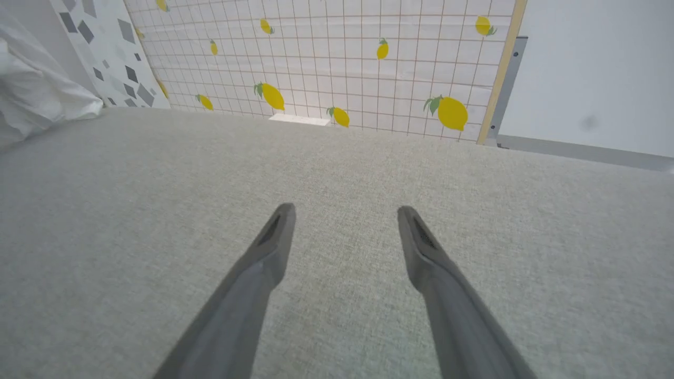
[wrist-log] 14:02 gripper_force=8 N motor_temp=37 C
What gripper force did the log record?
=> 8 N
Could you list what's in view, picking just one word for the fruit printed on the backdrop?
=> Lemons
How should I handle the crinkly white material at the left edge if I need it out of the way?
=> Grip a loose fold gently and draw it aside slowly so it doesn't snag or tear.
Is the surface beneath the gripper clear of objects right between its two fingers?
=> Yes, there is only bare surface between the fingers.
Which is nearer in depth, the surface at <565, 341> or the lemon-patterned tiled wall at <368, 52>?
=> The surface at <565, 341> is the nearer one.
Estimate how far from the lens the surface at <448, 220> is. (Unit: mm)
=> That's 172 millimetres.
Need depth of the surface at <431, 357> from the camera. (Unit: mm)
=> Approximately 107 millimetres.
